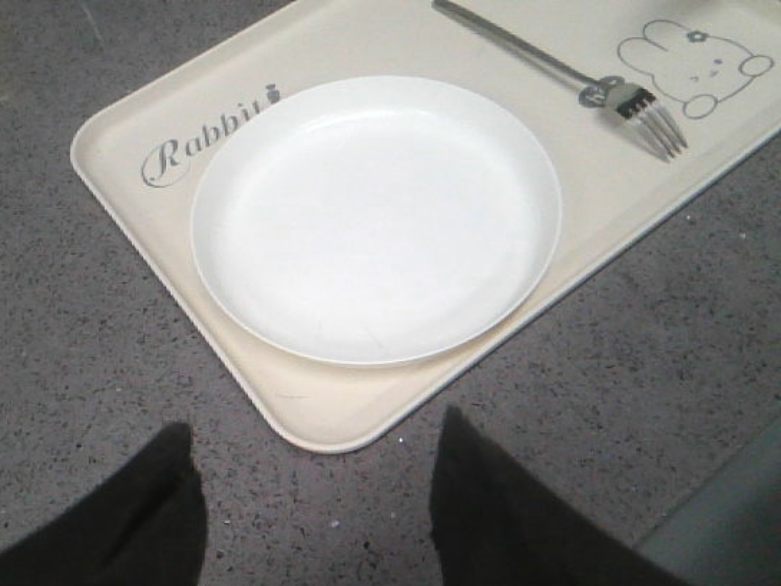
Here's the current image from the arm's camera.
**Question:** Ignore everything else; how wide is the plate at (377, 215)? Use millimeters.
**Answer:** 181 mm.

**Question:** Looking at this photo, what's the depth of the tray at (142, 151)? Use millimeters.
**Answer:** 416 mm.

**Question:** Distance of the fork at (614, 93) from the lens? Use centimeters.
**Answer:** 38.7 cm.

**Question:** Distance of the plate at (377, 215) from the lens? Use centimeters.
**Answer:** 36.5 cm.

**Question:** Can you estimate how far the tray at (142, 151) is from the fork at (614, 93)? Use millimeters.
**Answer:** 268 mm.

